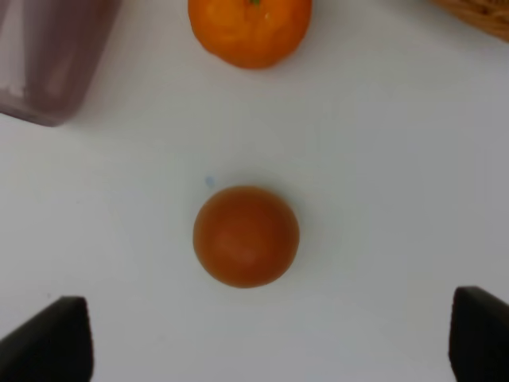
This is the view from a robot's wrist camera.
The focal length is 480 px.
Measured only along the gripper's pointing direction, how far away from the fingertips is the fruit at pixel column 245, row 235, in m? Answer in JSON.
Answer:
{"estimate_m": 0.149}
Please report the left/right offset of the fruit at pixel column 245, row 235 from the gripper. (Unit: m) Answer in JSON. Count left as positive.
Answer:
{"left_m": 0.009}
